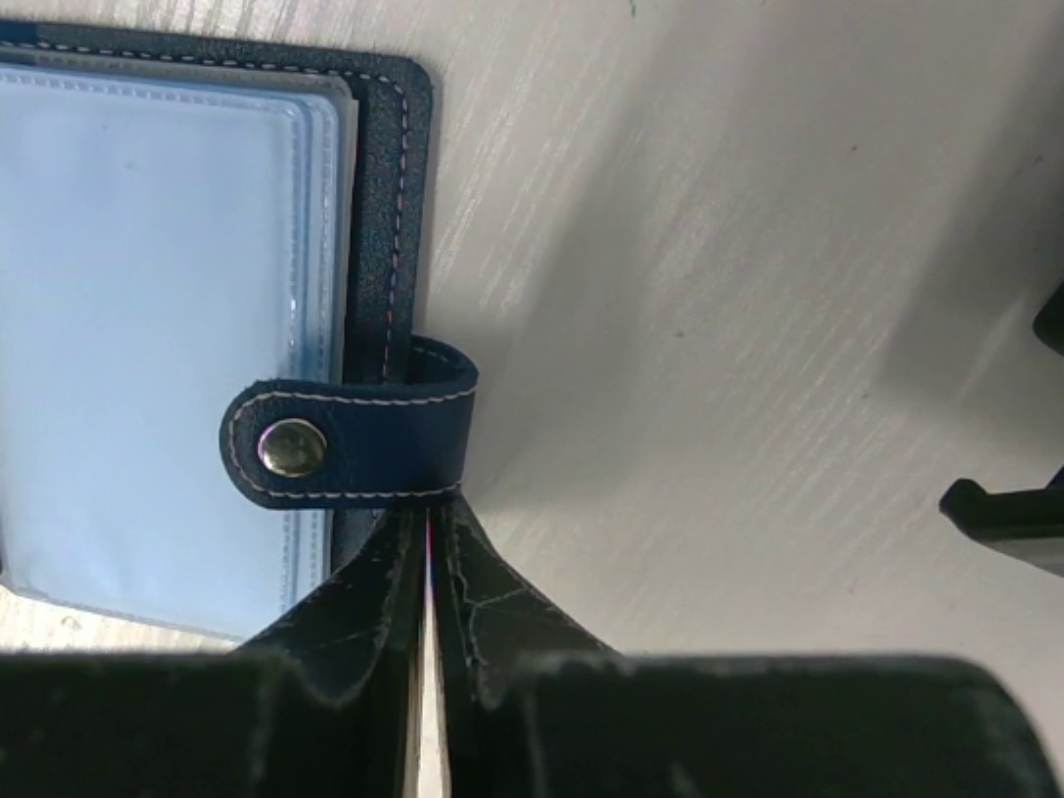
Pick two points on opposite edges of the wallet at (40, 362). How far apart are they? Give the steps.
Actual span ≈ 10.0 cm
Endpoints: (38, 597), (44, 24)
Span in pixels = √((44 - 38)² + (597 - 24)²) = 573 px
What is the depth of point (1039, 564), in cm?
10.9
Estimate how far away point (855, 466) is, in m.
0.143
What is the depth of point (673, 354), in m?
0.137
